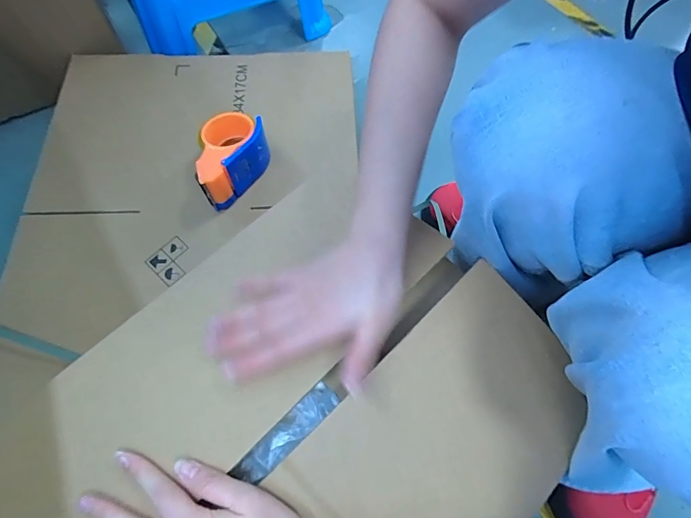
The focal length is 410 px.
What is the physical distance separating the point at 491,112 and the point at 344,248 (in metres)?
0.156

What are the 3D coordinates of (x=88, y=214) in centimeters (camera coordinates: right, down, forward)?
(-39.2, -6.7, 62.1)

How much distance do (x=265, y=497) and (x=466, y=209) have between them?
0.246m

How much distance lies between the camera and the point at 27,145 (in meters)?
0.812

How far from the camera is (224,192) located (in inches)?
23.63

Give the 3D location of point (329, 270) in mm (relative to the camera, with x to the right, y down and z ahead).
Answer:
(-13, 10, 341)

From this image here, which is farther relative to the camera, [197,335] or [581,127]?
[197,335]

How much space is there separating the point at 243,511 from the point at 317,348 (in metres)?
0.118

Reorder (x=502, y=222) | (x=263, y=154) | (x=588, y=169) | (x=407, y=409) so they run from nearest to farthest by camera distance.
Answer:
(x=588, y=169), (x=502, y=222), (x=407, y=409), (x=263, y=154)

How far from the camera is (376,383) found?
32.1 centimetres

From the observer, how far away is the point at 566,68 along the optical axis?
0.232m

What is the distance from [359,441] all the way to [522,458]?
0.433 ft

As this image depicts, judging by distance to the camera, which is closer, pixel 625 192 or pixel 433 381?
pixel 625 192

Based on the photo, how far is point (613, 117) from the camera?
0.720 ft

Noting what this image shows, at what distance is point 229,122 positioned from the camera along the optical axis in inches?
24.74

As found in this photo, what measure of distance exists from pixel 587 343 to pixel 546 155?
13.0 centimetres

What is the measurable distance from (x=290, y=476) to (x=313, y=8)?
34.98 inches

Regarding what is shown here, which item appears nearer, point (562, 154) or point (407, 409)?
point (562, 154)

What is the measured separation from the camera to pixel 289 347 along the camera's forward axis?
32.4cm

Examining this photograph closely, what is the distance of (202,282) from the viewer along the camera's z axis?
382mm

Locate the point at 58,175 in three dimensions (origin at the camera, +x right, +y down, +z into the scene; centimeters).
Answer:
(-43.8, -12.8, 62.1)

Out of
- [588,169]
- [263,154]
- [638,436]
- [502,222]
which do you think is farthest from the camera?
[263,154]

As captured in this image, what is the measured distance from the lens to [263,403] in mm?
318
